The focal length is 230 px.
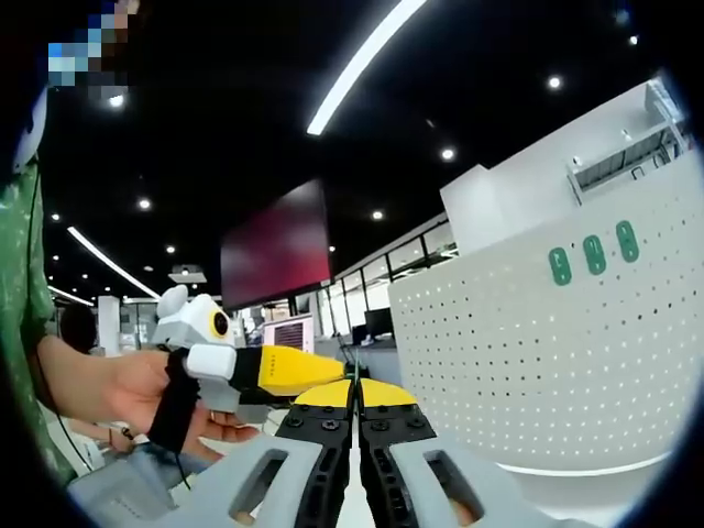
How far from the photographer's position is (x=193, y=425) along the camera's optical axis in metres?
0.128

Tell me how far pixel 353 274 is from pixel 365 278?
44.6 cm

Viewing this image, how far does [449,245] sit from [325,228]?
3.415 m

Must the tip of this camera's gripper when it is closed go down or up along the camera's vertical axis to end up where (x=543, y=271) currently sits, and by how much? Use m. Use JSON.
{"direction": "up", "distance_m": 0.057}

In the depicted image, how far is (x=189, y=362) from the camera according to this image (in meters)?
0.109

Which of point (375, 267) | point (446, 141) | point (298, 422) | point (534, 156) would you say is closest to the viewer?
point (298, 422)

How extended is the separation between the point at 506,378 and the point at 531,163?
9.235ft

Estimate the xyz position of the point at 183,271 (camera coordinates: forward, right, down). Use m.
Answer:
(4.218, -3.907, -0.036)

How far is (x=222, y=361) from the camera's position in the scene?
11.6 centimetres

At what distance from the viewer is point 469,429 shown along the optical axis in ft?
0.973

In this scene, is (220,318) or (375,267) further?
(375,267)

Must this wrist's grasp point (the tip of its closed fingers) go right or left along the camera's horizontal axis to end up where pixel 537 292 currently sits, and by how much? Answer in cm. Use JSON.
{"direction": "right", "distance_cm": 21.7}

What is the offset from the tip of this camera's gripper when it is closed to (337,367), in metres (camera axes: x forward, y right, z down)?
(0.001, -0.022, 0.001)

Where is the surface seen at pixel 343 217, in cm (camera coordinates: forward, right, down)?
(395.0, -20.6, -96.1)

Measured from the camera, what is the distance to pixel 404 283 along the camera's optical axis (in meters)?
0.448

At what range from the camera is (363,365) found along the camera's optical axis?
8.147 ft

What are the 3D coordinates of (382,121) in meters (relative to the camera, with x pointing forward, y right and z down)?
(2.141, 0.290, -1.651)

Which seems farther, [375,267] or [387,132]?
[375,267]

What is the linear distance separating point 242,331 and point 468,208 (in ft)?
17.235

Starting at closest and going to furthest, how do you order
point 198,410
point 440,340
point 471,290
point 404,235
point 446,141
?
point 198,410 < point 471,290 < point 440,340 < point 446,141 < point 404,235

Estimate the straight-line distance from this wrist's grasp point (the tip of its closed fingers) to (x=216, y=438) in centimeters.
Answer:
16.8

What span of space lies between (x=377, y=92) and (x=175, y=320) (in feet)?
8.061

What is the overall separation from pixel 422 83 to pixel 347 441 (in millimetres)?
2591

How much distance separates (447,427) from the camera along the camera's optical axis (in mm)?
338

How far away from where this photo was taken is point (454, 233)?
108.33 inches

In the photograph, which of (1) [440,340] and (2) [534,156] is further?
(2) [534,156]

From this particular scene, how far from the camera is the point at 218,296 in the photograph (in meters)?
5.582
